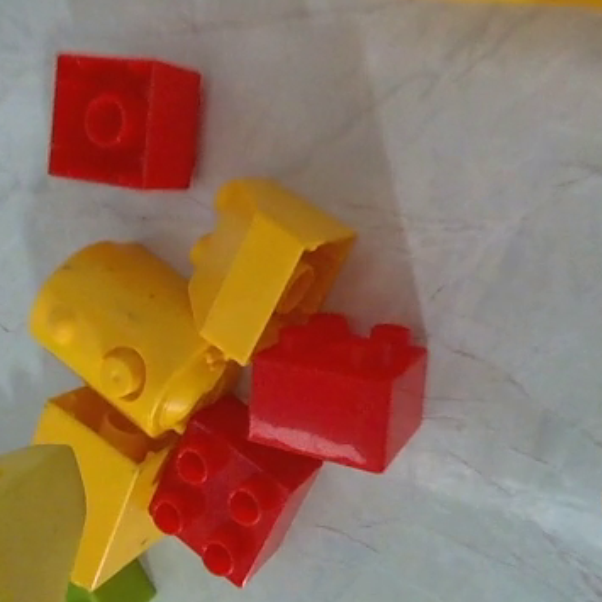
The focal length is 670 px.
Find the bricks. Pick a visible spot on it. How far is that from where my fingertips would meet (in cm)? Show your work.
Where the fingertips would meet: pixel (341, 477), depth ≈ 9.3 cm
Bricks: pixel (323, 394), depth ≈ 13.8 cm
Ahead = object depth − fingertip depth = 13.8 − 9.3 = 4.5 cm
Right of the fingertips ≈ -0.3 cm
Down from the fingertips ≈ 0.0 cm
Straight-line distance = √(ahead² + right² + down²) = √(4.5² + (-0.3)² + 0.0²) = 4.5 cm
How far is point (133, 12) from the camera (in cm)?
18.8
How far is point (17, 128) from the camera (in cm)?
20.6
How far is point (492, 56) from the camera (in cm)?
15.1
